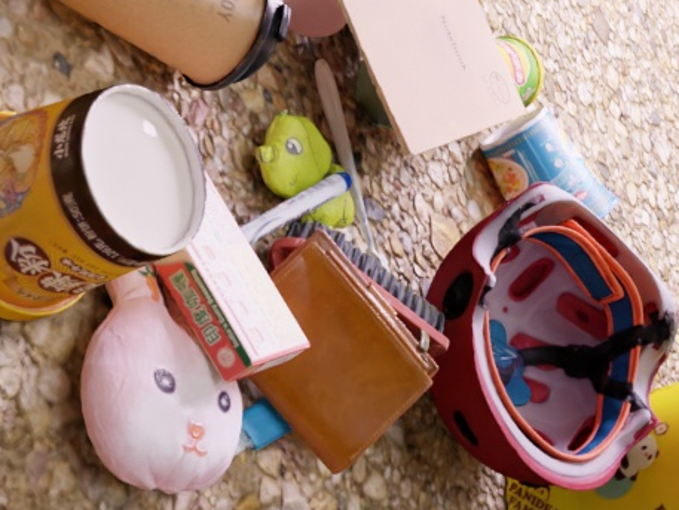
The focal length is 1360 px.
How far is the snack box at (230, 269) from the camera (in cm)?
84.2
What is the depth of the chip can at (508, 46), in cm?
115.7
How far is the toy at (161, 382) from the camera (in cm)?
81.6
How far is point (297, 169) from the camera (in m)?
0.977
